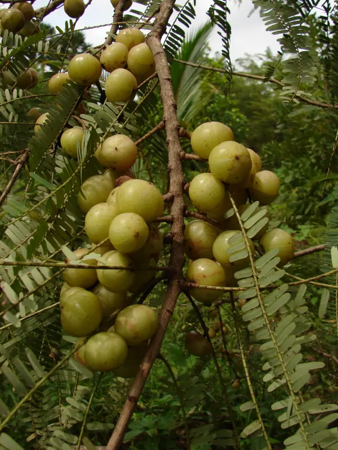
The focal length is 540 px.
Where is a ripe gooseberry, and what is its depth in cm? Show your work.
Position in the image: (81, 313)
Edges: (73, 335), (89, 291)
Apparent size = sqrt((89 - 73)^2 + (335 - 291)^2) = 47 px
Real size ≈ 2.7 cm
Depth = focal length * real size / apparent size = 540 * 2.7 / 47 = 31.0 cm
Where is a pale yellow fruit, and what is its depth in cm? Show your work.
Position in the image: (209, 138)
Edges: (192, 148), (228, 126)
Apparent size = sqrt((228 - 192)^2 + (148 - 126)^2) = 42 px
Real size ≈ 3.0 cm
Depth = focal length * real size / apparent size = 540 * 3.0 / 42 = 38.6 cm
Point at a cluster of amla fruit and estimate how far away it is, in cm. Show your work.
Position in the image: (120, 251)
Edges: (105, 369), (124, 136)
Apparent size = sqrt((124 - 105)^2 + (369 - 136)^2) = 234 px
Real size ≈ 14.3 cm
Depth = focal length * real size / apparent size = 540 * 14.3 / 234 = 33.0 cm
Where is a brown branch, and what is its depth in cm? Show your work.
Position in the image: (309, 250)
Edges: (293, 255), (324, 246)
Apparent size = sqrt((324 - 293)^2 + (255 - 246)^2) = 32 px
Real size ≈ 2.7 cm
Depth = focal length * real size / apparent size = 540 * 2.7 / 32 = 45.6 cm
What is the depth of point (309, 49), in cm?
44.4
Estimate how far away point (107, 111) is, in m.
0.408
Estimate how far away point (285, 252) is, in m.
0.360
